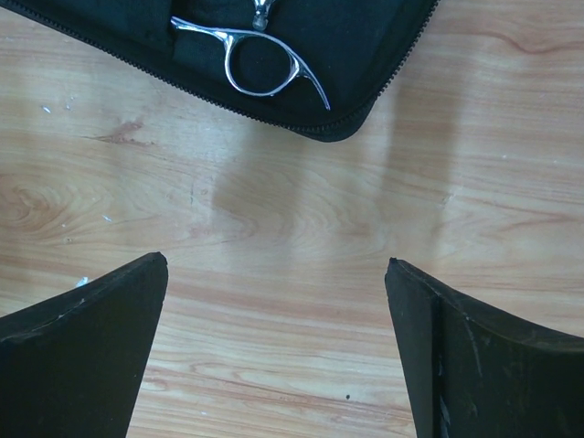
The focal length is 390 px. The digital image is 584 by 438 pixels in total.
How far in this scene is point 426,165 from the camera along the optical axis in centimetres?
15.7

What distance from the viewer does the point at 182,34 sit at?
13.9 cm

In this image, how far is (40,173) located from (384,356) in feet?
0.62

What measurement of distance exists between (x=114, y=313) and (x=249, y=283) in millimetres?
90

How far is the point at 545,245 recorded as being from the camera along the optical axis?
0.536 feet

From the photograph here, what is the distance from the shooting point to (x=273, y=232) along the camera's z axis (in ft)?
0.58

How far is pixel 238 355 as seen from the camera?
21.1cm

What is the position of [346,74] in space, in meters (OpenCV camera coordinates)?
(0.019, -0.051, 0.138)

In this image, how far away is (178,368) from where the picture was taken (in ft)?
0.72

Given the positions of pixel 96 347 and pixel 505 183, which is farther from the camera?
pixel 505 183

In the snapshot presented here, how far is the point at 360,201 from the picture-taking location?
0.17 meters

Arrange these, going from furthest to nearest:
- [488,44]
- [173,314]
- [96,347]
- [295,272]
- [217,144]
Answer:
1. [173,314]
2. [295,272]
3. [217,144]
4. [488,44]
5. [96,347]

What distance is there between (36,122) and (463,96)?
180mm

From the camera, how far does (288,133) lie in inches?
6.28

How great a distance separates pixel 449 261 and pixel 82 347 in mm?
144

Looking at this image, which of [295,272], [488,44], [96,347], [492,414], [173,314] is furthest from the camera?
[173,314]

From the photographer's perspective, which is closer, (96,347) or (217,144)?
(96,347)

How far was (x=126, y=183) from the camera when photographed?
0.18 metres

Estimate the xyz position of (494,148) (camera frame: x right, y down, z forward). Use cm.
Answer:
(7.8, -2.7, 15.1)

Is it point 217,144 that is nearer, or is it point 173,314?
point 217,144

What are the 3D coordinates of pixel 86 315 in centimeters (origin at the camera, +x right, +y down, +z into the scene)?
(-4.9, 2.3, 9.2)

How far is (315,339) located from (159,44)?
15.0cm

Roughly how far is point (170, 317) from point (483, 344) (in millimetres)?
169
